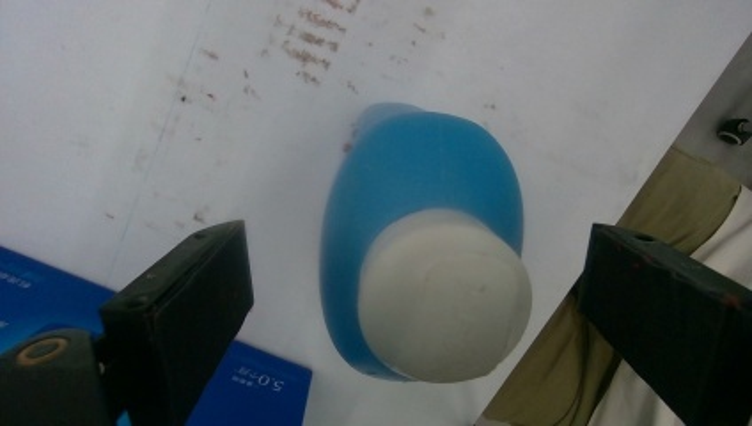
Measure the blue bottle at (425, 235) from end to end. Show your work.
True size ≈ 6.0 cm
Endpoints: (425, 112), (425, 380)
Size in pixels = 380 - 112 = 268 px
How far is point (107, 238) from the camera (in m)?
0.256
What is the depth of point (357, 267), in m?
0.084
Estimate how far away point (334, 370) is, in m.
0.290
